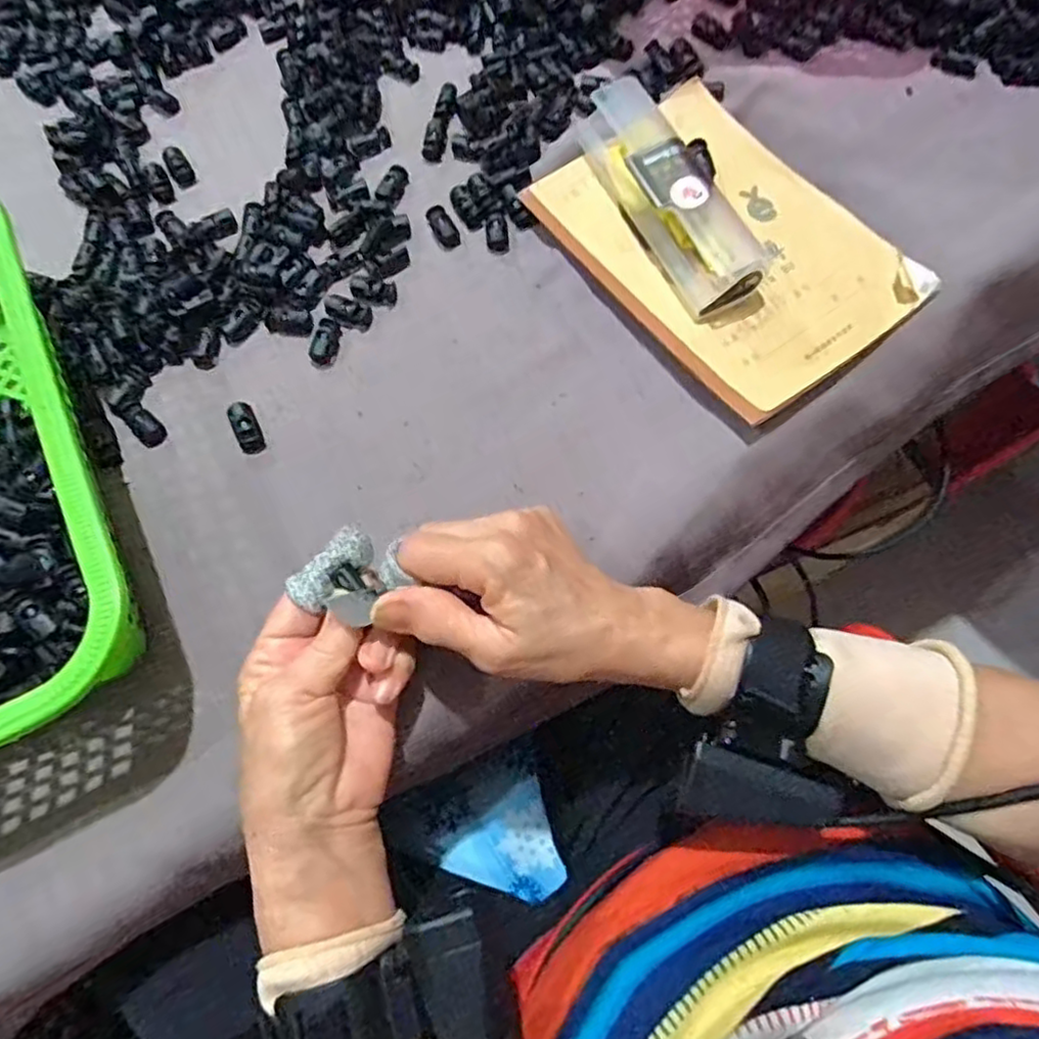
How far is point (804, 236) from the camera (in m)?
0.397
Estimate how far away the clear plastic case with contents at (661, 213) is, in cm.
40.2
